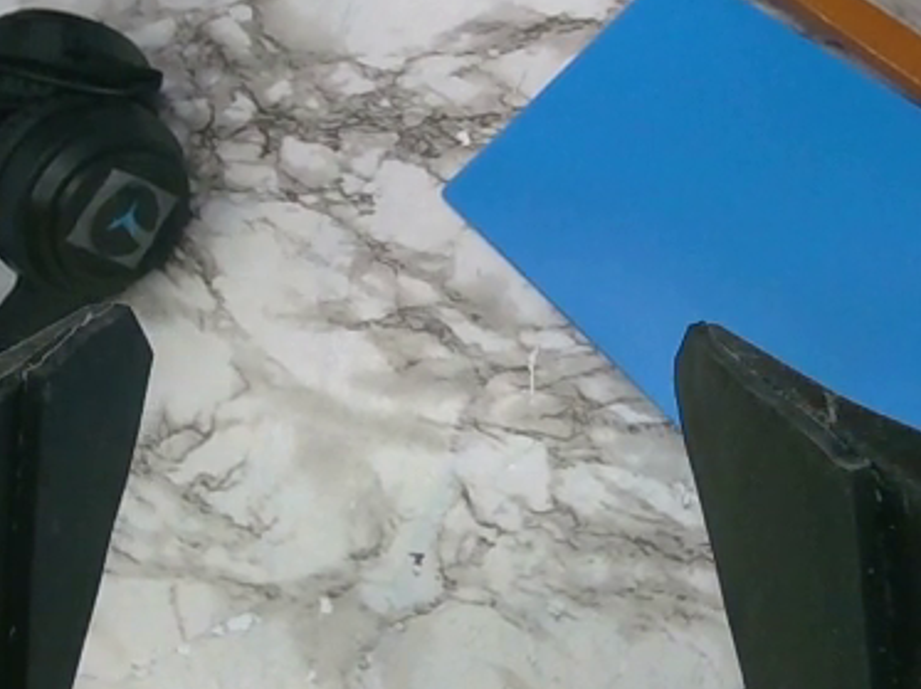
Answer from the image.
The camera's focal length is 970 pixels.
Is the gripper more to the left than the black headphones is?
No
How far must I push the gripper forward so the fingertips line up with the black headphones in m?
0.248 m
